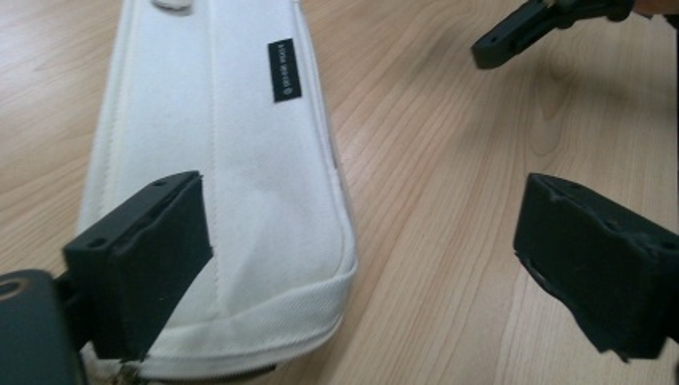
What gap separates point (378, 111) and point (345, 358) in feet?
0.506

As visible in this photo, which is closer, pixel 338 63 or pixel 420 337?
pixel 420 337

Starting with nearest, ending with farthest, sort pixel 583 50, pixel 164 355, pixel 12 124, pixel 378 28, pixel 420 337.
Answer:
pixel 164 355 → pixel 420 337 → pixel 12 124 → pixel 378 28 → pixel 583 50

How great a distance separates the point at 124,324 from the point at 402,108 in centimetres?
21.3

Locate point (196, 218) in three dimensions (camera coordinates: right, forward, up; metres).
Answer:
(-0.036, 0.088, -0.007)

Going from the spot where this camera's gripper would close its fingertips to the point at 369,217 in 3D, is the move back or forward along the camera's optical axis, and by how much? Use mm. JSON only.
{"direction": "forward", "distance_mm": 80}

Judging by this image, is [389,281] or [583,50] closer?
[389,281]

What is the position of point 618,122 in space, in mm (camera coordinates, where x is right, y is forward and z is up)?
(222, 274, 56)

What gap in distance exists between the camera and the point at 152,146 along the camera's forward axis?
173mm

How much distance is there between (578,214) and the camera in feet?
0.242

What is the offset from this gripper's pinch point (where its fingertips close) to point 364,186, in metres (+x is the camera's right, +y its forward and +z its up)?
(0.004, 0.090, 0.005)

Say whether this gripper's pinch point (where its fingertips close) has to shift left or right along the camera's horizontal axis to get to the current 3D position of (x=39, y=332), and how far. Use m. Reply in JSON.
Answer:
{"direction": "left", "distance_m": 0.054}

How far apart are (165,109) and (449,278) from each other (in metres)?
0.174

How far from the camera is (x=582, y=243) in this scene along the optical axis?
0.073 meters

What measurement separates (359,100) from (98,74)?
0.540 ft

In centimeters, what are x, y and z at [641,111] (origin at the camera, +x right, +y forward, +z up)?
(25.1, 28.6, 6.7)

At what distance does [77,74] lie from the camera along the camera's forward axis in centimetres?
21.0

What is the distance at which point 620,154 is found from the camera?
254 millimetres

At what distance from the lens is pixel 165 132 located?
178 millimetres

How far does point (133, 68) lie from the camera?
0.642ft

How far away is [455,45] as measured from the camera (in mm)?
293

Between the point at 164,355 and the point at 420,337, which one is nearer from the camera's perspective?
the point at 164,355

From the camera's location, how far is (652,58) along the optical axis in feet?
1.098

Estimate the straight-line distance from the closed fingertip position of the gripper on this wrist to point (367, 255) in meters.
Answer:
0.074

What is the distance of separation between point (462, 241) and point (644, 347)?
0.435 feet

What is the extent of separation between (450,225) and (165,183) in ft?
0.512

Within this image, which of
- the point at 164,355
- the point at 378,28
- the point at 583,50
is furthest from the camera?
the point at 583,50
